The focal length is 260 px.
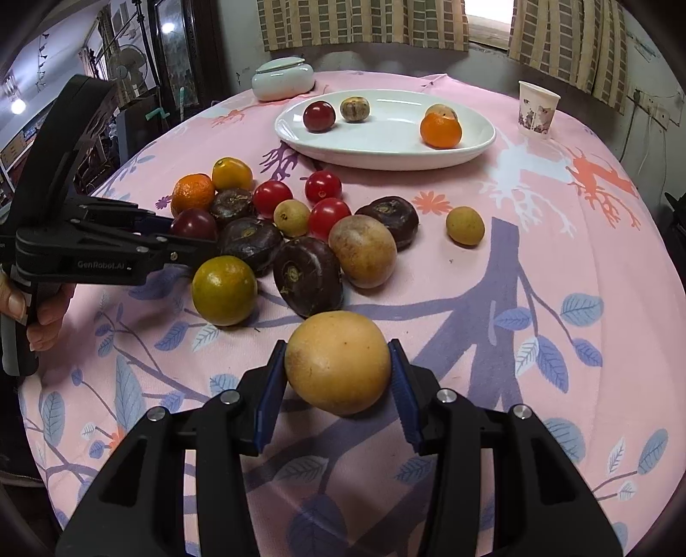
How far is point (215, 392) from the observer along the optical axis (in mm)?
119

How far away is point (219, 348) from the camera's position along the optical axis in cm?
13.4

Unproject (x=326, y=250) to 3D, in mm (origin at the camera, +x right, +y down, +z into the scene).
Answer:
(-7, -15, 130)

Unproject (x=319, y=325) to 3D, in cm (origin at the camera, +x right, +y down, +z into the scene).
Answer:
(-0.8, 1.8, 10.4)

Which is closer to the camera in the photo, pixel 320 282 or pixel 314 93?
pixel 320 282

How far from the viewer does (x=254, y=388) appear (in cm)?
8.0

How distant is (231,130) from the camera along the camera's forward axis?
34.8 centimetres

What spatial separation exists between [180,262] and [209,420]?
113 mm

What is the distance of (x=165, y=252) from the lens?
0.418 feet

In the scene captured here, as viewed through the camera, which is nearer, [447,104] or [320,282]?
[320,282]

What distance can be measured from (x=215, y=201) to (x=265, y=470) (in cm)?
19.3

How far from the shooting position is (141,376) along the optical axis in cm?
12.0

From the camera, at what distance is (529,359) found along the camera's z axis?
0.362 feet

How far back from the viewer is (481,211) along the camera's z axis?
18.2 centimetres

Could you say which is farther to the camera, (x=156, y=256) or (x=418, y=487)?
(x=156, y=256)

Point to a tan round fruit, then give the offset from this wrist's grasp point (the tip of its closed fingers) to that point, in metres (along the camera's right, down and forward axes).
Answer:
(338, 362), offset (-0.002, -0.006, -0.036)

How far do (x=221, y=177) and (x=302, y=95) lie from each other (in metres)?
0.366

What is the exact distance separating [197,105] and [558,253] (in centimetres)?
170.3
